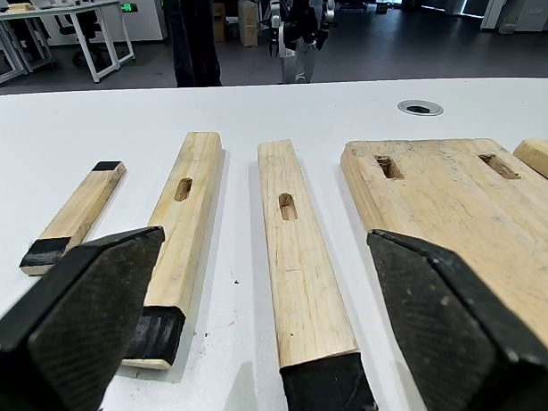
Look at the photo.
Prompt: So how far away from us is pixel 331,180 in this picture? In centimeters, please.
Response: About 25.6cm.

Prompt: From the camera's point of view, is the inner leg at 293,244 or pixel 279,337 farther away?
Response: The inner leg at 293,244.

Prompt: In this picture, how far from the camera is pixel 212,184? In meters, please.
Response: About 0.234m.

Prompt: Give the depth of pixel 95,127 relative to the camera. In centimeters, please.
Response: About 36.2cm.

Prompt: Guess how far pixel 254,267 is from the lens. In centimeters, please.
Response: About 17.5cm.

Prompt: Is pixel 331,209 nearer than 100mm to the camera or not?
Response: No.

